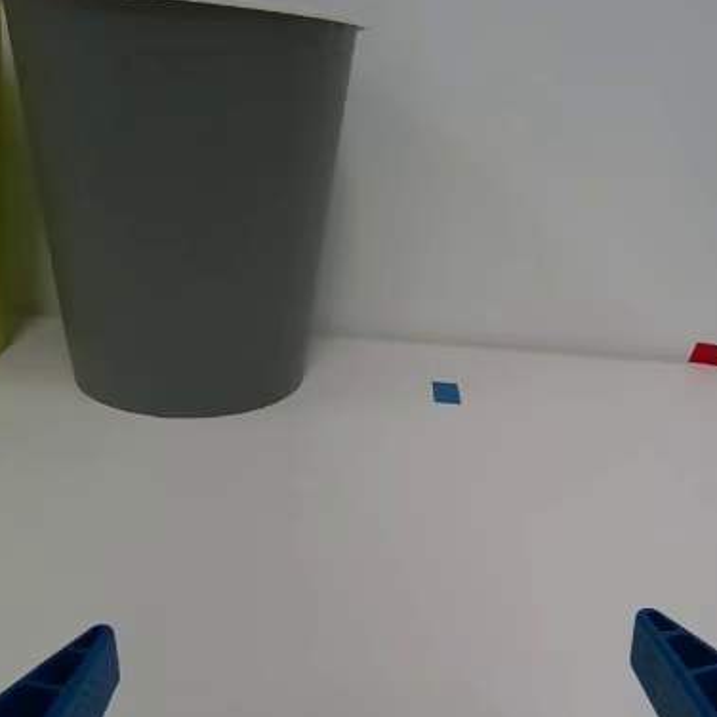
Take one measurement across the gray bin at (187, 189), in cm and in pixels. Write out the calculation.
Real span ≈ 23.2 cm
Opposite edges: (126, 408), (180, 0)
Span in pixels = sqrt((180 - 126)^2 + (408 - 0)^2) = 412 px
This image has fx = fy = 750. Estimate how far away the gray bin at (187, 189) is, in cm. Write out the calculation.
Distance = focal length * real span / span in pixels = 750 * 23.2 / 412 = 42.2 cm
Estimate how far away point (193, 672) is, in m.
0.273
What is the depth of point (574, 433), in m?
0.499
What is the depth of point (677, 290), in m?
0.623
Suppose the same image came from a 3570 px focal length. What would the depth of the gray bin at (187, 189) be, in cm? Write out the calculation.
Distance = focal length * real span / span in pixels = 3570 * 23.2 / 412 = 201.0 cm
